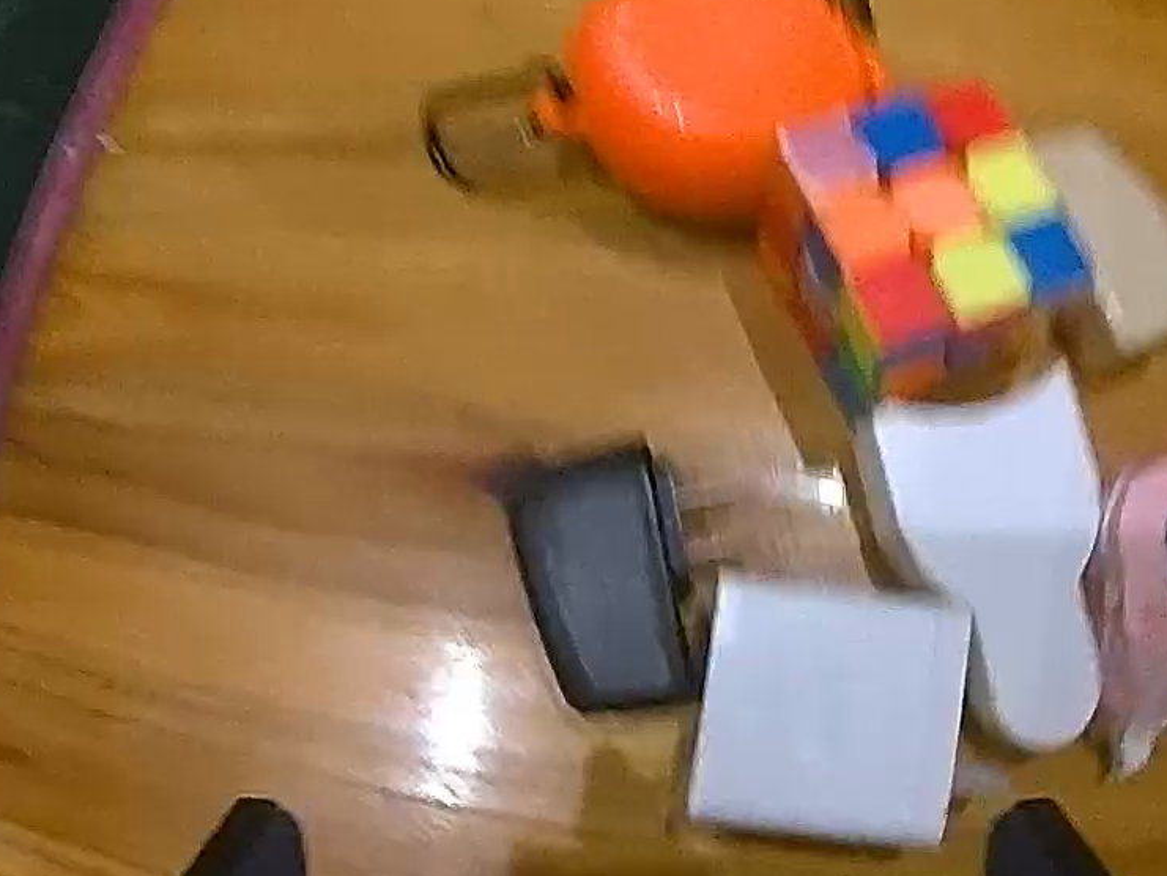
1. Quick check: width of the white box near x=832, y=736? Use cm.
The white box near x=832, y=736: about 5.4 centimeters.
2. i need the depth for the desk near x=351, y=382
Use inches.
9.6 inches or so.
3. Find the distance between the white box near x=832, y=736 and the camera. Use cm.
About 19.3 centimeters from the camera.
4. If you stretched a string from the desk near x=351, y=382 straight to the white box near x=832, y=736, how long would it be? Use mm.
Approximately 149 millimeters.
